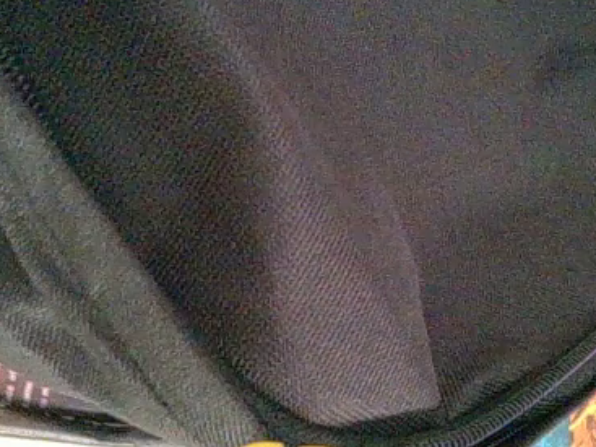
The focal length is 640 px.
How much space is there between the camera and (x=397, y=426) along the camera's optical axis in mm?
129

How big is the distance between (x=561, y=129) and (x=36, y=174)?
0.190 meters

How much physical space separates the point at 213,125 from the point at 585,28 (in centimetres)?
19.4

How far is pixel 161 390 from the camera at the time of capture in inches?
4.54

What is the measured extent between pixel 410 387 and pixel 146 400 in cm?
5.2

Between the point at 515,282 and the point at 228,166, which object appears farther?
the point at 515,282

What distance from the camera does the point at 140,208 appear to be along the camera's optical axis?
127mm

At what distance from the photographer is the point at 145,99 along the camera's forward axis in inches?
4.94

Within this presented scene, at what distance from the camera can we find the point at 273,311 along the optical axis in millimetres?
118

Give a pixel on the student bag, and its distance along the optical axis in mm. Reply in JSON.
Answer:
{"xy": [310, 177], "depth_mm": 121}

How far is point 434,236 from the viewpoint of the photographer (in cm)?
19.1

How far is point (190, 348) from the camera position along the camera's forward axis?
0.113 m

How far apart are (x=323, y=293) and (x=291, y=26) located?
8.7cm

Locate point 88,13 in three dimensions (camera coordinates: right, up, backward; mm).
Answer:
(-41, 41, -126)

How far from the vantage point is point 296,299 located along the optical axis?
119mm

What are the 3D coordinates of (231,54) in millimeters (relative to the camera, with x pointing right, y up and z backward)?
(-13, 32, -123)

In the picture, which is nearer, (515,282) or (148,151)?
(148,151)

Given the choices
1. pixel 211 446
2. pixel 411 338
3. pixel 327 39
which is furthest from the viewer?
pixel 327 39
